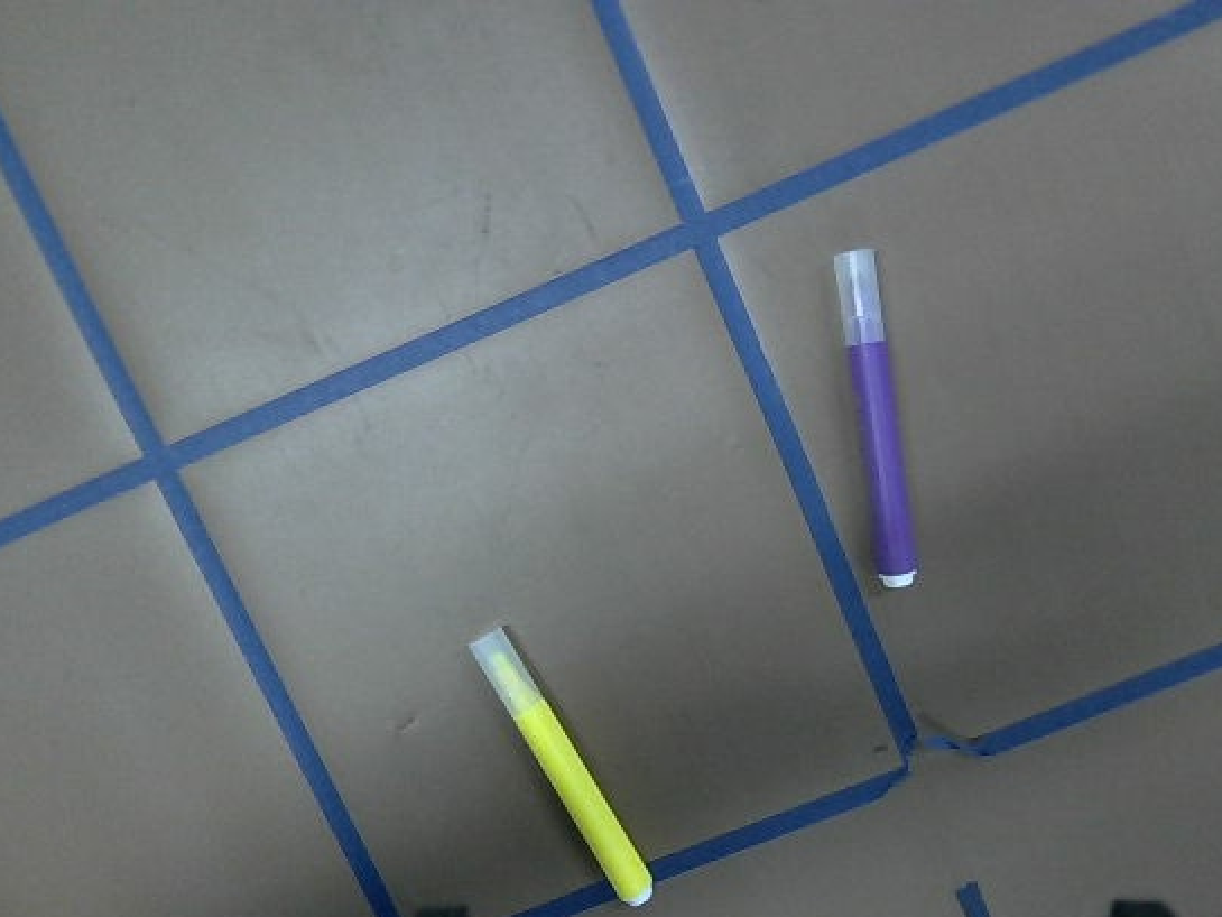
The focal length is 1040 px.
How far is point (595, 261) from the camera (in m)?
0.410
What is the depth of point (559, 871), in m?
0.450
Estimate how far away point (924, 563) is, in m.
0.428
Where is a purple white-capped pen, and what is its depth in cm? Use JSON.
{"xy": [895, 550], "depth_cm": 41.8}
